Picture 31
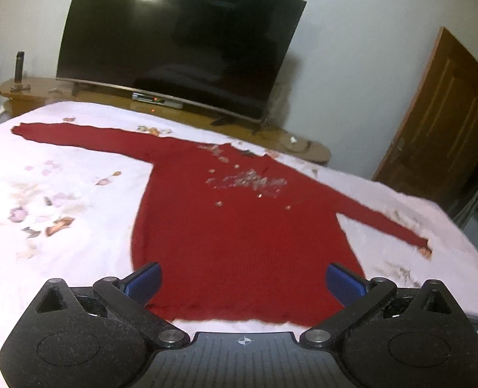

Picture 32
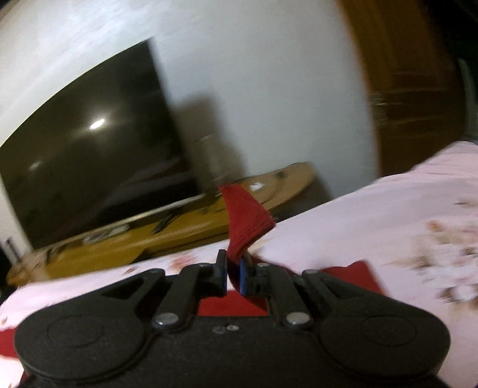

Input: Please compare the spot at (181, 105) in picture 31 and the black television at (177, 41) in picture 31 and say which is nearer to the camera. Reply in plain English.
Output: Weighing the spot at (181, 105) in picture 31 against the black television at (177, 41) in picture 31 for camera distance, the nearer is the black television at (177, 41) in picture 31.
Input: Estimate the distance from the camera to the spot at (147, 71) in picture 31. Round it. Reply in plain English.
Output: The distance between the camera and the spot at (147, 71) in picture 31 comes out to 104 cm.
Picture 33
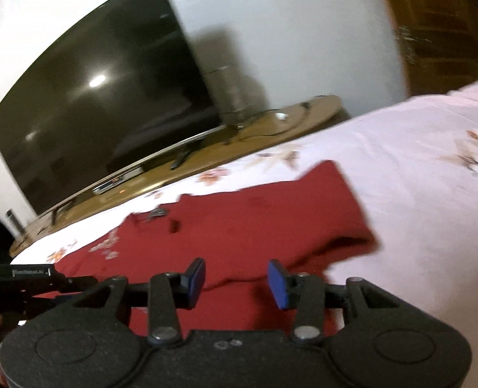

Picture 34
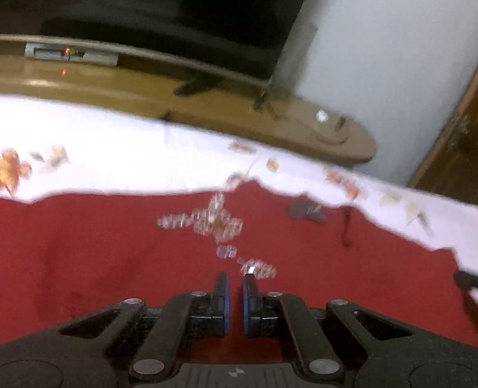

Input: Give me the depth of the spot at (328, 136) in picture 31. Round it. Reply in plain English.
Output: The spot at (328, 136) in picture 31 is at a depth of 150 cm.
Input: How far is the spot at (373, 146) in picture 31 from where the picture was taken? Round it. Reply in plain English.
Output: The spot at (373, 146) in picture 31 appears at a camera distance of 153 cm.
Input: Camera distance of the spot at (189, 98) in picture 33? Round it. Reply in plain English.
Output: The z-distance from the camera to the spot at (189, 98) in picture 33 is 80 cm.
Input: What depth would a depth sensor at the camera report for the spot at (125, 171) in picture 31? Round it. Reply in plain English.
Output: Measured from the camera, the spot at (125, 171) in picture 31 is 45 cm away.
